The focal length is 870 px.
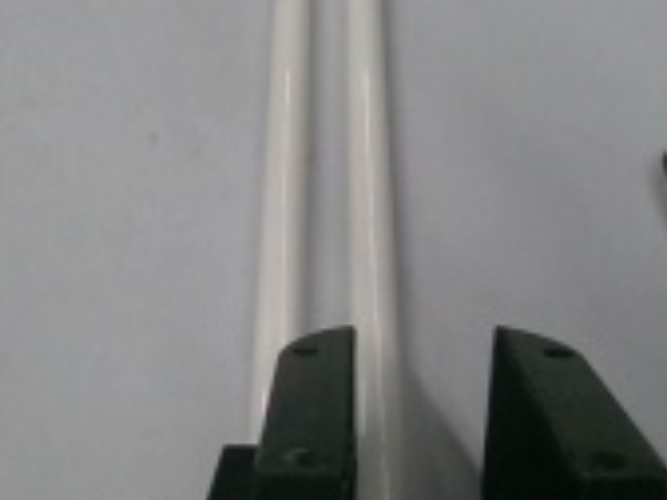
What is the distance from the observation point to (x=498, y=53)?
14.1 cm

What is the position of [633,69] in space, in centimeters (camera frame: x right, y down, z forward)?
(4.7, -2.8, 13.8)

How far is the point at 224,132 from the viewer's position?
0.138 metres

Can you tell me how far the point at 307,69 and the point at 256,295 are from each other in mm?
40

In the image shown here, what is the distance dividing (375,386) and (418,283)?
21mm

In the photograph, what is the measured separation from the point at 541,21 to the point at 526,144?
0.024m

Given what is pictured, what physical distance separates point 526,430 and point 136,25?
103mm

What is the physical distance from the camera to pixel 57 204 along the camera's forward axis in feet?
0.441

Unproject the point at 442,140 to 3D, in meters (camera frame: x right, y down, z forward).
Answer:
(0.017, -0.016, 0.134)

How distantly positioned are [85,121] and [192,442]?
0.057 metres

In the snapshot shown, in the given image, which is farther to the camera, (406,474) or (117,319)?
(117,319)

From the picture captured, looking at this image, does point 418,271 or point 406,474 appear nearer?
point 406,474

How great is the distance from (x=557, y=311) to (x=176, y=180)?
60mm

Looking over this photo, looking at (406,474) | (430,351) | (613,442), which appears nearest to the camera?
(613,442)

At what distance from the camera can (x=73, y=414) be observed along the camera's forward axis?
11.8 centimetres

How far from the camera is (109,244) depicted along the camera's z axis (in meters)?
0.130

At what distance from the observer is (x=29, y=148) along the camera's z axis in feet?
0.458

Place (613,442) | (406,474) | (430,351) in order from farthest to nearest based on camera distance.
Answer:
1. (430,351)
2. (406,474)
3. (613,442)

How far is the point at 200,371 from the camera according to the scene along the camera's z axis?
120 mm

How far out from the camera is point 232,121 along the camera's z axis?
0.139m

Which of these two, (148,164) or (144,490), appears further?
(148,164)

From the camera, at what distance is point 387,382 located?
0.108 meters

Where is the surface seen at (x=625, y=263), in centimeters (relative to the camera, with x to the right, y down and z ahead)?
(4.1, 0.2, 12.3)
